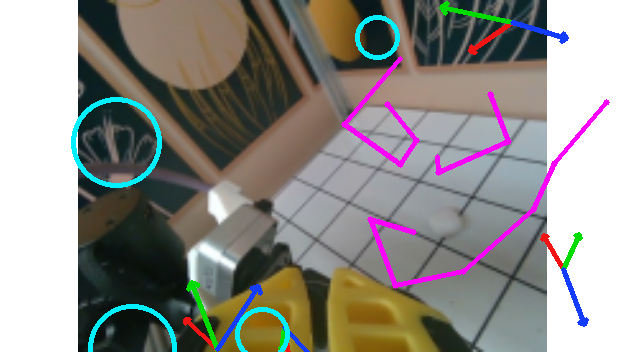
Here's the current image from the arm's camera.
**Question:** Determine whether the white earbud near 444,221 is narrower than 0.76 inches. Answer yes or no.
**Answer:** No

